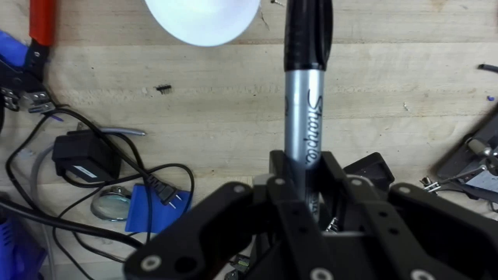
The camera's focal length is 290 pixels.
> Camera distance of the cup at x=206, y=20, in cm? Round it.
The camera is 20 cm from the cup at x=206, y=20.
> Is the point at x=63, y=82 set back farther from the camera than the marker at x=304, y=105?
Yes.
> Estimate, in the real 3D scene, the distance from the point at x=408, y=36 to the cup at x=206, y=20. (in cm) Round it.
Around 21 cm, point to point.
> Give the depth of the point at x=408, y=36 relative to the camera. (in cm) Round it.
It's about 28 cm away.
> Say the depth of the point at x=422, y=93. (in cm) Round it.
It's roughly 33 cm from the lens.
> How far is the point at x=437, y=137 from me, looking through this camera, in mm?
The point at x=437, y=137 sits about 371 mm away.
